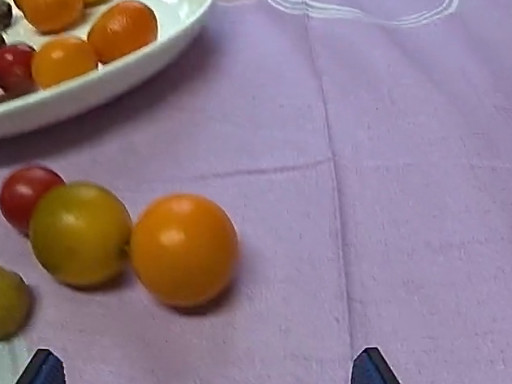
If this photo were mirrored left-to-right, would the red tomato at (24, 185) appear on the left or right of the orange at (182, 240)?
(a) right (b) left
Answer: (a) right
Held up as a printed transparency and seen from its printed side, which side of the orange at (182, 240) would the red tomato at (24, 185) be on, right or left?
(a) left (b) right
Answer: (a) left
